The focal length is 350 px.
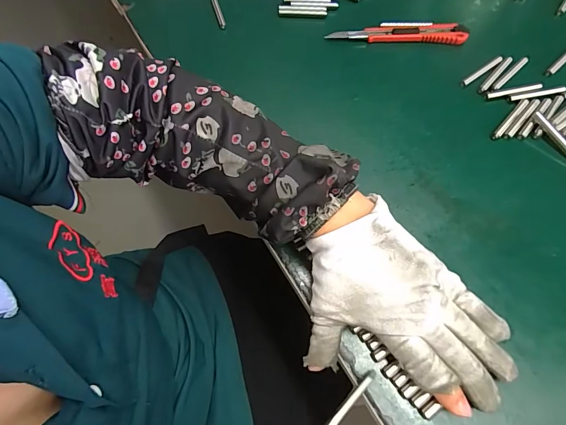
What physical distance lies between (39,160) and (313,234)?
18.3 cm

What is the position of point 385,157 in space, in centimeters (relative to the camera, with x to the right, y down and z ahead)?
(9.8, -5.3, 33.3)

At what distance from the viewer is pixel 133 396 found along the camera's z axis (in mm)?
259

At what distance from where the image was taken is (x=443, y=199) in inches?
12.36

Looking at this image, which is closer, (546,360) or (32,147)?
(32,147)

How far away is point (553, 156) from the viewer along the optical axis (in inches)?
12.96

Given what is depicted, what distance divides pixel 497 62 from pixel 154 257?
461mm

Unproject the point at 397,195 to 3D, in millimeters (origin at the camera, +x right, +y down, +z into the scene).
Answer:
(103, -16, 316)

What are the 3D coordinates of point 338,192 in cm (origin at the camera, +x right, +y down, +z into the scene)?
(3.9, -1.4, 24.7)

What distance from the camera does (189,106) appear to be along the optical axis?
0.24m

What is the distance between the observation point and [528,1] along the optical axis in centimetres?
42.2

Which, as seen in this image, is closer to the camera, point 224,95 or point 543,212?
point 224,95

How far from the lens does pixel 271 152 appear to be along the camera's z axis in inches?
9.72

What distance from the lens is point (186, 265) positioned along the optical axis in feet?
1.55

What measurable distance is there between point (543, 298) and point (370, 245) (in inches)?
5.87

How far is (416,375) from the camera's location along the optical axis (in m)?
0.24

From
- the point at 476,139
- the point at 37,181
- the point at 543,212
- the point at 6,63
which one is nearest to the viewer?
the point at 6,63

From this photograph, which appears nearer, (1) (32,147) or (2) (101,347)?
(1) (32,147)

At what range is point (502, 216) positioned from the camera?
0.30 metres

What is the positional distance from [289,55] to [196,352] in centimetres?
39.3

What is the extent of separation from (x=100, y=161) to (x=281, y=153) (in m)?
0.12

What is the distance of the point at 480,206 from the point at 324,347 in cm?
18.3

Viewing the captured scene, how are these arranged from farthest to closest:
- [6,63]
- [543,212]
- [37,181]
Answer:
[543,212] → [37,181] → [6,63]
